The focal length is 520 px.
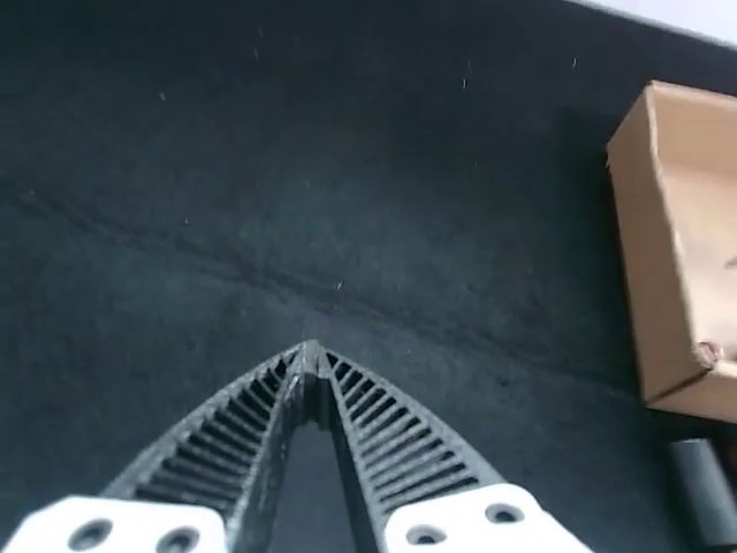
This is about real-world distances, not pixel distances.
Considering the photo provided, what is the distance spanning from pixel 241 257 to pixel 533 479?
176 millimetres

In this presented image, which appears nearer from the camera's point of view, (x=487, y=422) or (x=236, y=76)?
(x=487, y=422)

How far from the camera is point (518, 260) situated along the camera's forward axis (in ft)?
0.969

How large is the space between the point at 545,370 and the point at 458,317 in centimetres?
4.9

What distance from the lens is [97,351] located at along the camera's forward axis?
23.0cm

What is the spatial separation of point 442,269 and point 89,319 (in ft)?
0.578

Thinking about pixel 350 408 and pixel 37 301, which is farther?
pixel 37 301

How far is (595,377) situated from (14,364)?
10.52 inches

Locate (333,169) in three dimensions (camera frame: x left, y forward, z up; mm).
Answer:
(23, 322, 65)

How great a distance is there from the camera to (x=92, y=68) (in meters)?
0.328

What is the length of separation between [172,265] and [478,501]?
0.714 feet

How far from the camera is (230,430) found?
3.88 inches

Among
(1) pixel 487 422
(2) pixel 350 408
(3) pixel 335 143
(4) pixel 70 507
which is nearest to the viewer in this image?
(4) pixel 70 507

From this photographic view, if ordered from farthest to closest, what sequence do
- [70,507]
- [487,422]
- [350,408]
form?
[487,422] → [350,408] → [70,507]

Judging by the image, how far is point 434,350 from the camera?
0.839 ft

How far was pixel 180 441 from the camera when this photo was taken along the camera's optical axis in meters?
0.091

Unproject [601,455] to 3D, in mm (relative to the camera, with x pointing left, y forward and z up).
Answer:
(-105, 238, -82)

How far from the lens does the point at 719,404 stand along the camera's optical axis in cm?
24.0

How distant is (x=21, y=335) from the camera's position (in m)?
0.230

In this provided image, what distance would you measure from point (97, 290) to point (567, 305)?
0.783ft

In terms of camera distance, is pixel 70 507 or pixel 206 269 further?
pixel 206 269

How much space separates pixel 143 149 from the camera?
30.2 centimetres

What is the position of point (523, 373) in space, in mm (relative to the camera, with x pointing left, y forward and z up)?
(-75, 257, -49)
